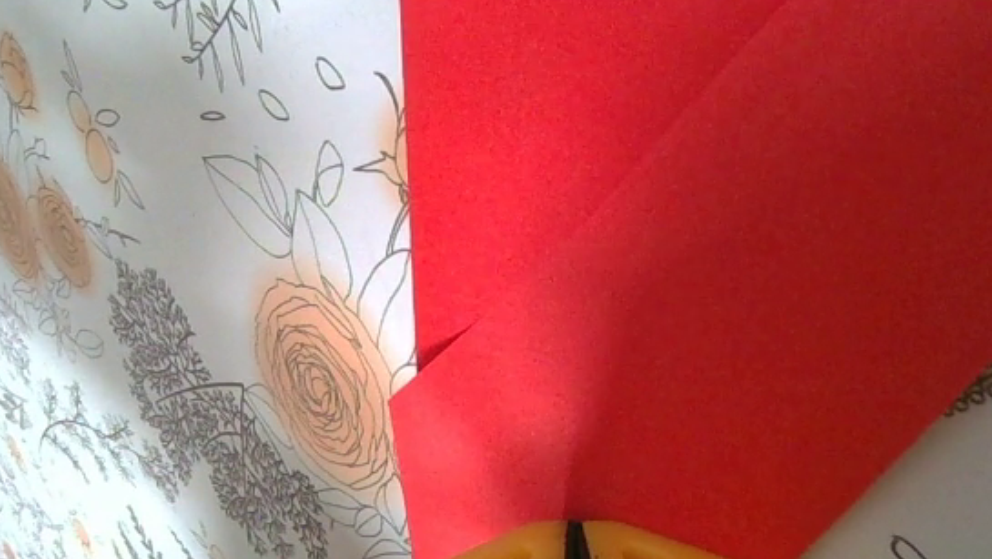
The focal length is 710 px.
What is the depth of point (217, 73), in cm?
11.2
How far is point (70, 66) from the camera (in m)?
0.145
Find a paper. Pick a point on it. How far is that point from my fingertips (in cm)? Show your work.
Where the fingertips would meet: pixel (582, 552), depth ≈ 9.3 cm
Paper: pixel (792, 286), depth ≈ 6.6 cm
Ahead = object depth − fingertip depth = 6.6 − 9.3 = -2.7 cm
Right of the fingertips ≈ 1.9 cm
Down from the fingertips ≈ -3.5 cm
Distance = √(ahead² + right² + down²) = √((-2.7)² + 1.9² + (-3.5)²) = 4.8 cm
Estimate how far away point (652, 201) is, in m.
0.072
